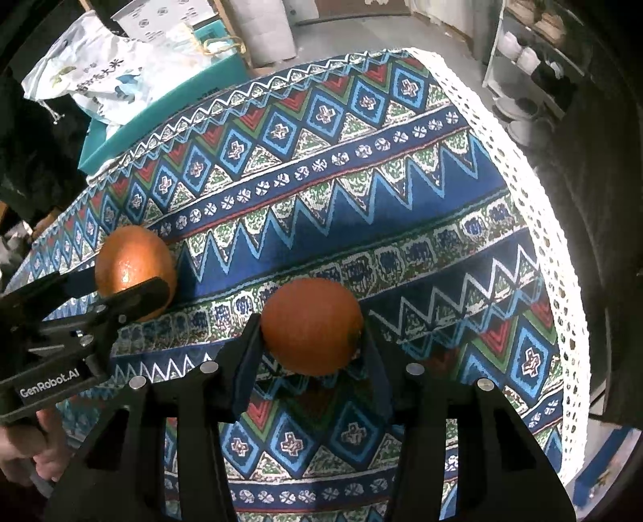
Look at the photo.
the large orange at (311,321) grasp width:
45 mm.
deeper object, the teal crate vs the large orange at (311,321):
The teal crate.
